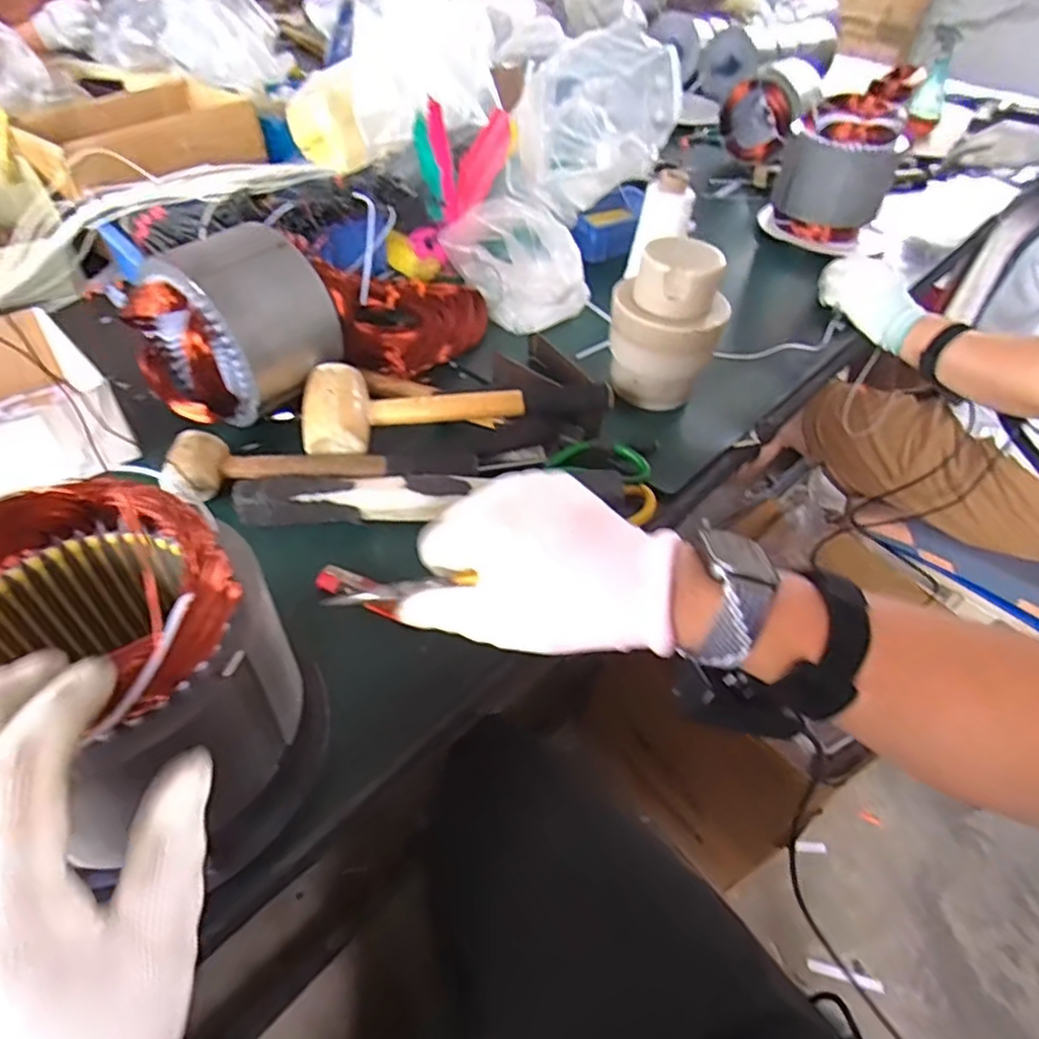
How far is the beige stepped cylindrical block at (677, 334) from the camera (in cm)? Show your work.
Opposite edges: (700, 240), (627, 403)
Real size ≈ 17.8 cm
Size in pixels = √((700 - 627)² + (403 - 240)²) = 179 px
Focal length ≈ 650 px
Distance = focal length × real size / size in pixels = 650 × 17.8 / 179 = 64.6 cm
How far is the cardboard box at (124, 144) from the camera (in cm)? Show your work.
Opposite edges: (31, 154), (258, 114)
Real size ≈ 30.3 cm
Size in pixels = √((258 - 31)² + (154 - 114)²) = 230 px
Distance = focal length × real size / size in pixels = 650 × 30.3 / 230 = 85.6 cm
